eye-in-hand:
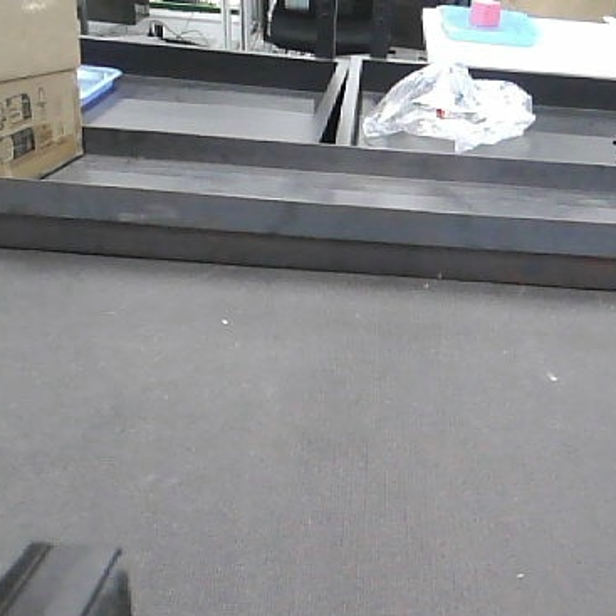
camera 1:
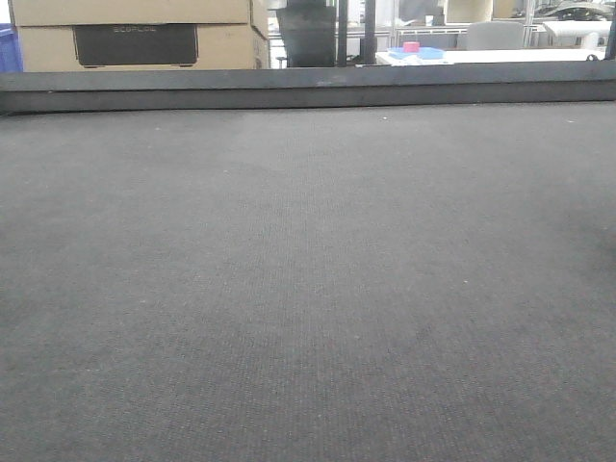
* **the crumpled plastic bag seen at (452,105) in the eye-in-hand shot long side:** 0.31 meters
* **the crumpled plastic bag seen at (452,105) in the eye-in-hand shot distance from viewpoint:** 1.64 meters
